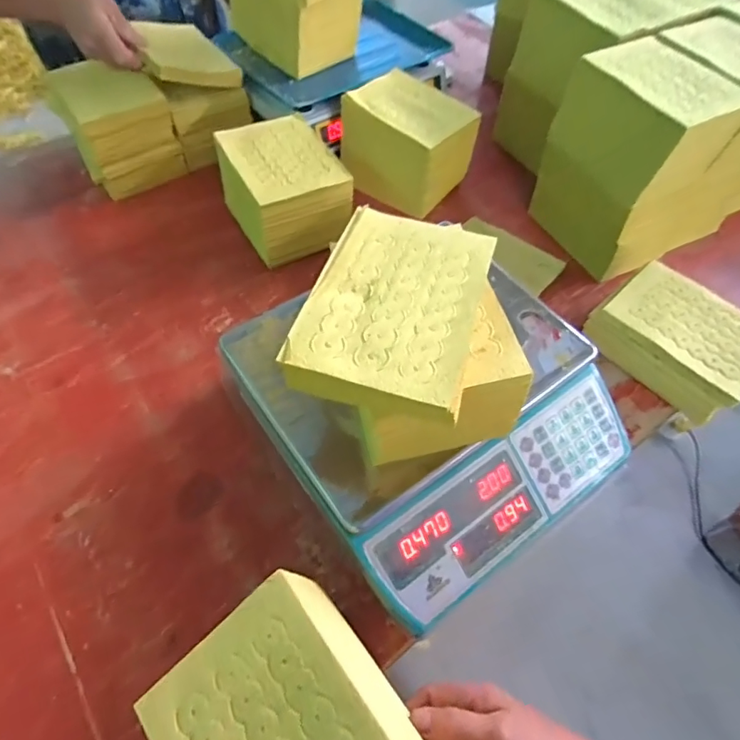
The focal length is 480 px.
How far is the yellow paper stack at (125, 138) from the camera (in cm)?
70.4
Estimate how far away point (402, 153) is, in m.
0.65
